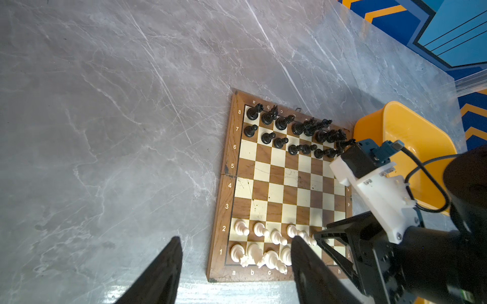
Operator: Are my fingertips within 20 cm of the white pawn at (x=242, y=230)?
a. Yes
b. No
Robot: a
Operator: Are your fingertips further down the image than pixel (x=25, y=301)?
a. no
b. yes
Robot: a
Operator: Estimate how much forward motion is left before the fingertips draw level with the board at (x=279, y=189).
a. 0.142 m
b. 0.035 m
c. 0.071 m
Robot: a
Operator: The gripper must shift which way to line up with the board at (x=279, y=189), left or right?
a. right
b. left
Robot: a
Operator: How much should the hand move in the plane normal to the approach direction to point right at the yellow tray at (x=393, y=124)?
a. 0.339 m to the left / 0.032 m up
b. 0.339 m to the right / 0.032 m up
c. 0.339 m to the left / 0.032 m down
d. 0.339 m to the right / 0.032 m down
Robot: d
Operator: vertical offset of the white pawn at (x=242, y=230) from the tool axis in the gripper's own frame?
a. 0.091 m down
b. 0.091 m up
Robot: a
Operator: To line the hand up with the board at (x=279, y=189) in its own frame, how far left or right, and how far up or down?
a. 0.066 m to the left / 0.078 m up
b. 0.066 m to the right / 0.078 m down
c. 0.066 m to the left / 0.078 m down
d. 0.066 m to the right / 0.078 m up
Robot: b
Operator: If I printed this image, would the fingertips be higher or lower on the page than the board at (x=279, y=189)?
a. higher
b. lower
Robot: b
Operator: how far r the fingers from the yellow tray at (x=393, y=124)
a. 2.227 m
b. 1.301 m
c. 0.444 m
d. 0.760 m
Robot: c
